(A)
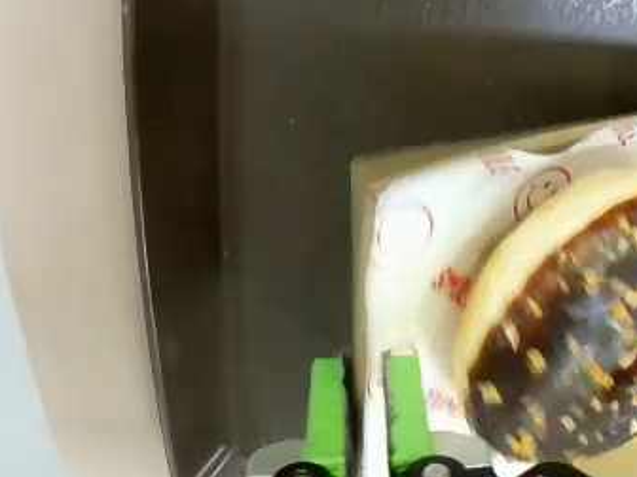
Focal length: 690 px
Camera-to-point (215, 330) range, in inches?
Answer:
9.4 inches.
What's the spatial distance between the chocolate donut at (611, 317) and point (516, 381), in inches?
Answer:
1.0 inches.
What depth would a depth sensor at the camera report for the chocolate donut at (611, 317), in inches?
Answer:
5.7 inches.
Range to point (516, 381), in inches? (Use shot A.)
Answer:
5.9 inches.
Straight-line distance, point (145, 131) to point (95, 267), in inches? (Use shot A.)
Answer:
3.1 inches.
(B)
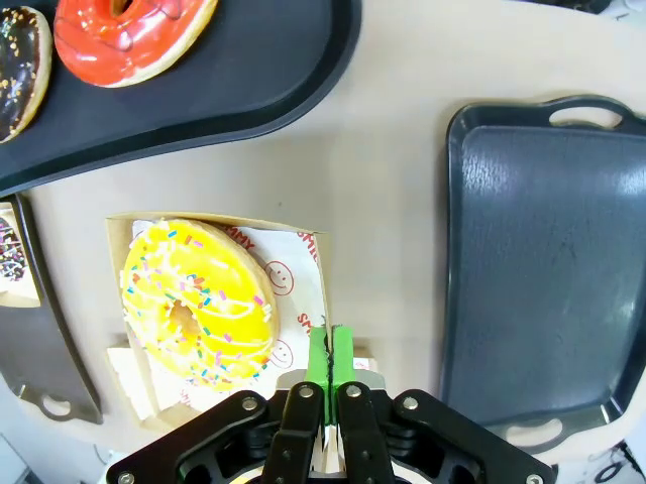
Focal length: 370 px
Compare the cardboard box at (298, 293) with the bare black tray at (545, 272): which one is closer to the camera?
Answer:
The cardboard box.
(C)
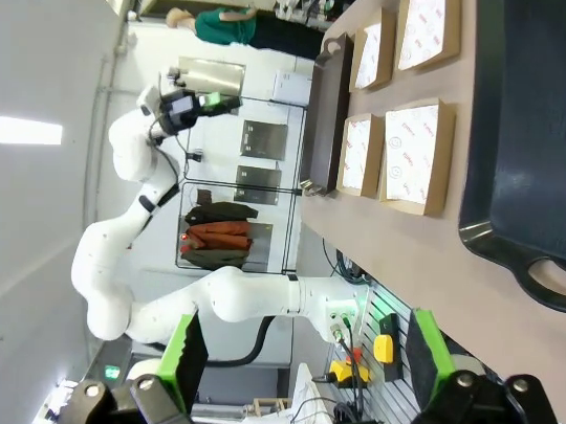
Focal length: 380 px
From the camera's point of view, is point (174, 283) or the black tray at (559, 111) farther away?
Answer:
Point (174, 283).
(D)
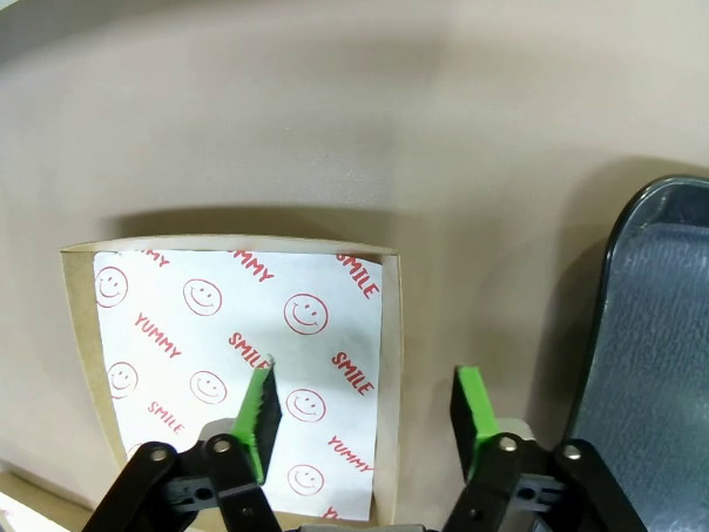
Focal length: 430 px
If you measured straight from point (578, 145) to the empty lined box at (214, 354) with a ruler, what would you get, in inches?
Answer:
6.7 inches.
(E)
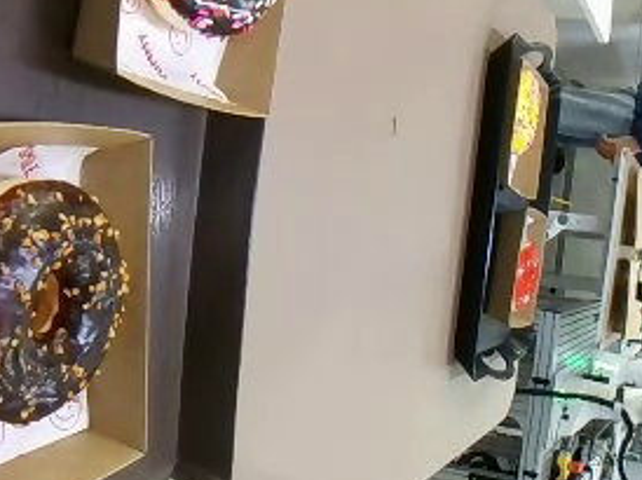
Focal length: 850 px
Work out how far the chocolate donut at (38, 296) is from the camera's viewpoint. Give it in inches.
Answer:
12.1 inches.
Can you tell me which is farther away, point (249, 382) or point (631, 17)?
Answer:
Point (631, 17).
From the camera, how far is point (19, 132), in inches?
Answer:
11.9 inches.
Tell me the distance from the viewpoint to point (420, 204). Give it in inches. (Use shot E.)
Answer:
29.9 inches.
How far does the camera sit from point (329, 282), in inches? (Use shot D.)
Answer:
6.4 inches.
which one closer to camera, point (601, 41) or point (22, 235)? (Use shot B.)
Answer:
Point (601, 41).
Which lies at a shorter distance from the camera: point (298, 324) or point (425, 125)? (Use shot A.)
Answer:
Point (425, 125).
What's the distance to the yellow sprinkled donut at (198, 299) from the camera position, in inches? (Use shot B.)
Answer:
5.8 inches.
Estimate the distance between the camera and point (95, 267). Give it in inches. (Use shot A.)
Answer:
9.4 inches.
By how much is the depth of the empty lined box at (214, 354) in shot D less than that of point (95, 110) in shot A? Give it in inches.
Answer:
1.2 inches.
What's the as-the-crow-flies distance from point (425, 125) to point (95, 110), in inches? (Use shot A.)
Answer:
4.1 inches.
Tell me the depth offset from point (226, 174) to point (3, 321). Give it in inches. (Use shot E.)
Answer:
-6.7 inches.
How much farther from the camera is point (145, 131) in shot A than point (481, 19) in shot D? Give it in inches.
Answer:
1.9 inches.
